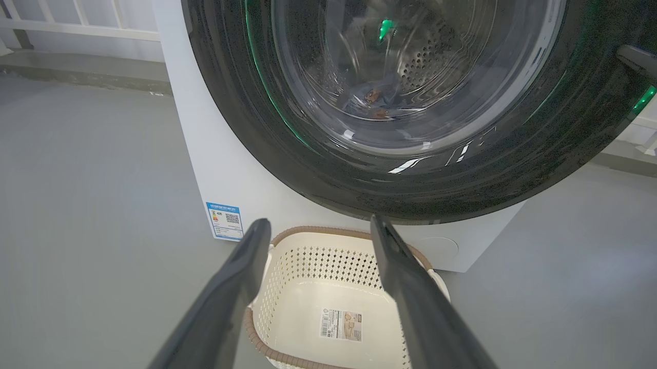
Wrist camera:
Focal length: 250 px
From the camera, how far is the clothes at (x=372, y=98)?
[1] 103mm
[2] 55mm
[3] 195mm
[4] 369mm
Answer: 4
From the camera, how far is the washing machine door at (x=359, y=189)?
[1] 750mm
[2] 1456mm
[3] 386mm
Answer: 3
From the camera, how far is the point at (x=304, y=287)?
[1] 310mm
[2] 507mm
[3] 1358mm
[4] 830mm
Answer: 2
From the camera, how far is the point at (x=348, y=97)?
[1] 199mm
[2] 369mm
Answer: 2
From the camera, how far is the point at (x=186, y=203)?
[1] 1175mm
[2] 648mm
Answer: 2
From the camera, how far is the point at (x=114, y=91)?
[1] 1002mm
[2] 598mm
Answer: 1
